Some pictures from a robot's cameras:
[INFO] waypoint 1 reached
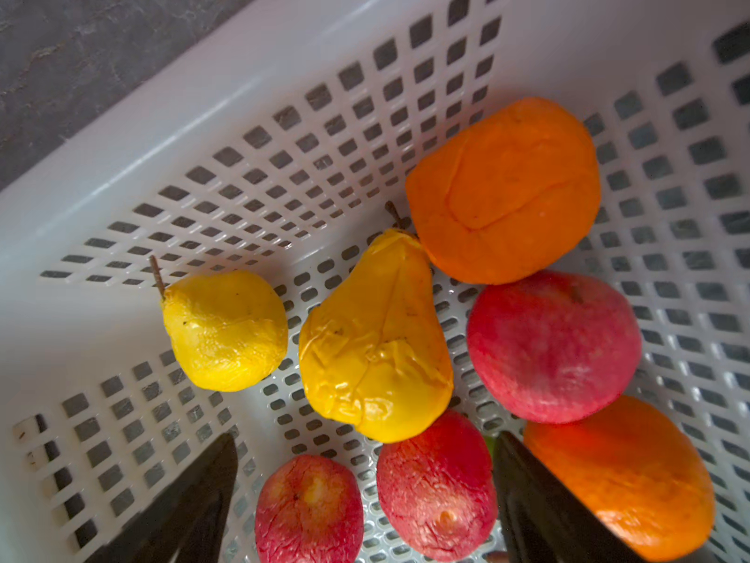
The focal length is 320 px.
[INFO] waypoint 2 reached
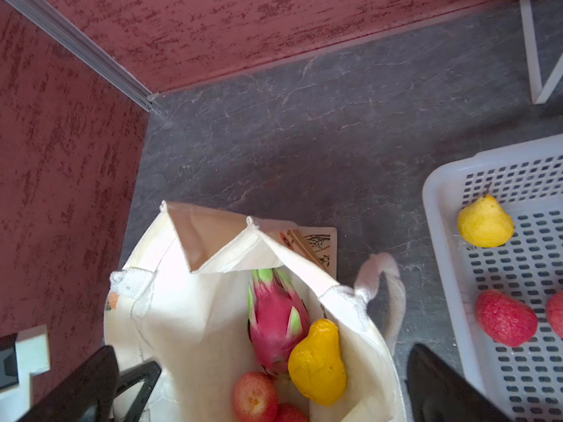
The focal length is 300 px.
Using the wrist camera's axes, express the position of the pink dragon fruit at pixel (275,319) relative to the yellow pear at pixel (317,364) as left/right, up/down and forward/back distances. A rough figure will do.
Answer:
Left by 5 cm; up by 3 cm; forward by 5 cm
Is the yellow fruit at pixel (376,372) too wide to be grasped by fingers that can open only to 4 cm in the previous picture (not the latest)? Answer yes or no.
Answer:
Yes
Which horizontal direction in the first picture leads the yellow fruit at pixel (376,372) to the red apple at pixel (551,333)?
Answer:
Right
